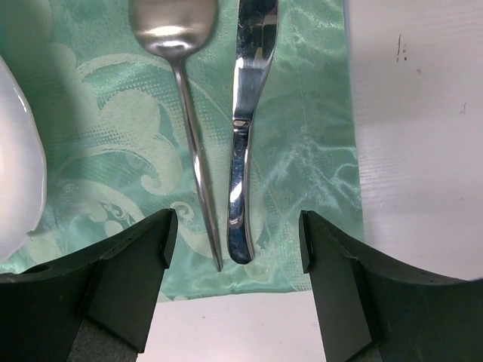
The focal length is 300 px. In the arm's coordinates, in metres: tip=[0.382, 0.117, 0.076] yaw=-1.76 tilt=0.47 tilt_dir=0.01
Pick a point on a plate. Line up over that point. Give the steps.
Plate: pixel (23, 156)
Going straight down, the gripper lands at: (248, 175)
Error right in the picture: about -0.128 m
Error up in the picture: about 0.021 m
Picture right, in the arm's axes = (cos(yaw), sin(yaw)) = (cos(-1.76), sin(-1.76)) = (-0.188, -0.982)
Picture up, in the arm's axes = (-sin(yaw), cos(yaw)) = (0.982, -0.188)
Move = error right * picture right + error up * picture up = -0.128 * (-0.188, -0.982) + 0.021 * (0.982, -0.188) = (0.045, 0.122) m
Goal = tip + move = (0.382, 0.117) + (0.045, 0.122) = (0.427, 0.239) m
Distance to move = sqrt(0.045^2 + 0.122^2) = 0.130 m
Lined up before moving (within 0.02 m)? 0.130 >= 0.02, so no
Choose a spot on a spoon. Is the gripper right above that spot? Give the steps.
Spoon: pixel (171, 28)
Going straight down, the gripper lands at: (248, 175)
Error right in the picture: about -0.041 m
Error up in the picture: about 0.089 m
Picture right, in the arm's axes = (cos(yaw), sin(yaw)) = (cos(-1.76), sin(-1.76)) = (-0.188, -0.982)
Picture up, in the arm's axes = (-sin(yaw), cos(yaw)) = (0.982, -0.188)
Move = error right * picture right + error up * picture up = -0.041 * (-0.188, -0.982) + 0.089 * (0.982, -0.188) = (0.095, 0.024) m
Goal = tip + move = (0.382, 0.117) + (0.095, 0.024) = (0.477, 0.141) m
Distance to move = sqrt(0.095^2 + 0.024^2) = 0.098 m
Lined up (within 0.02 m)? 0.098 >= 0.02, so no
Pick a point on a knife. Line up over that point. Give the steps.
Knife: pixel (257, 14)
Going straight down, the gripper lands at: (248, 175)
Error right in the picture: about 0.006 m
Error up in the picture: about 0.096 m
Picture right, in the arm's axes = (cos(yaw), sin(yaw)) = (cos(-1.76), sin(-1.76)) = (-0.188, -0.982)
Picture up, in the arm's axes = (-sin(yaw), cos(yaw)) = (0.982, -0.188)
Move = error right * picture right + error up * picture up = 0.006 * (-0.188, -0.982) + 0.096 * (0.982, -0.188) = (0.093, -0.024) m
Goal = tip + move = (0.382, 0.117) + (0.093, -0.024) = (0.475, 0.093) m
Distance to move = sqrt(0.093^2 + (-0.024)^2) = 0.096 m
Lined up before moving (within 0.02 m)? 0.096 >= 0.02, so no
